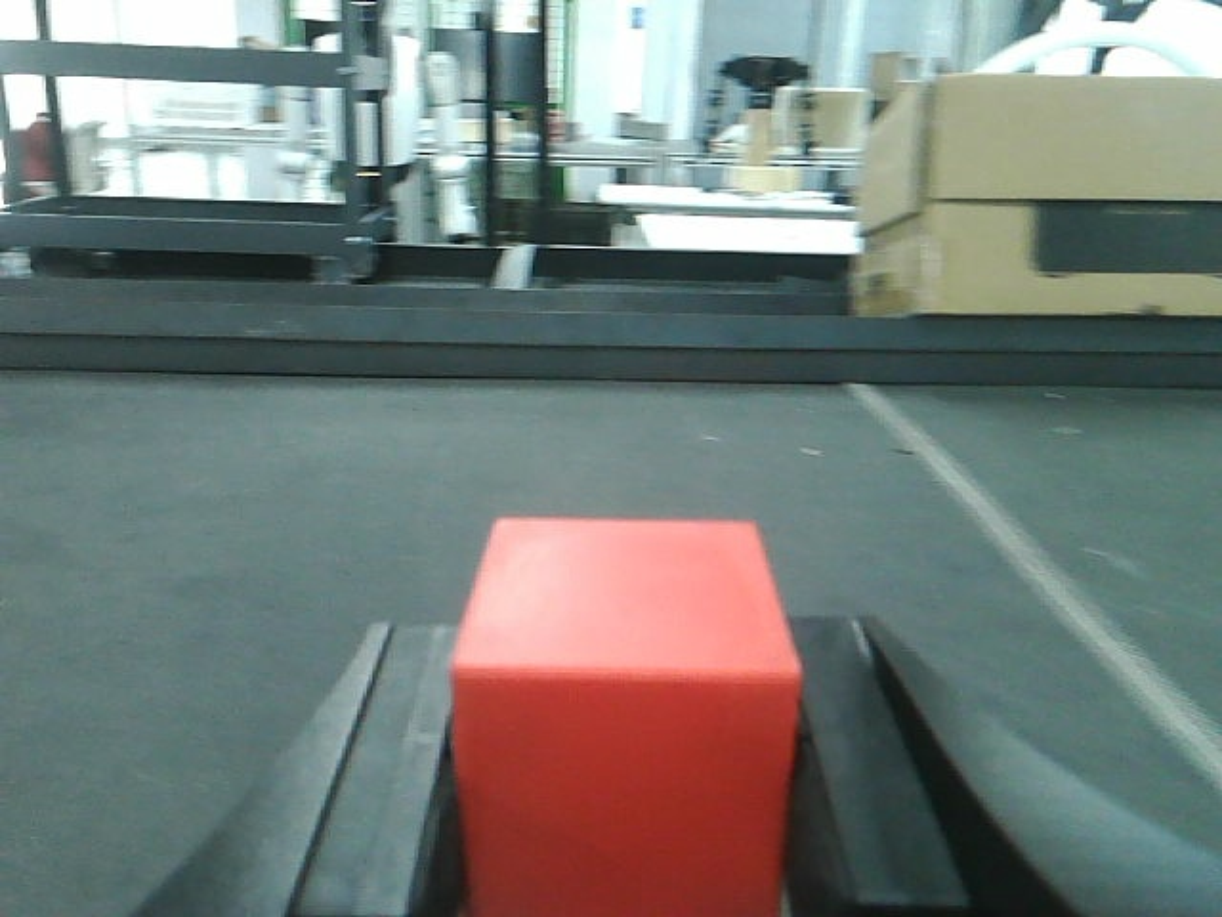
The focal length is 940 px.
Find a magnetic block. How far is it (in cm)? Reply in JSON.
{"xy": [625, 734], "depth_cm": 9.0}
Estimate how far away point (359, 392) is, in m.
1.017
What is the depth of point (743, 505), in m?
0.778
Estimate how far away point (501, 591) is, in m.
0.099
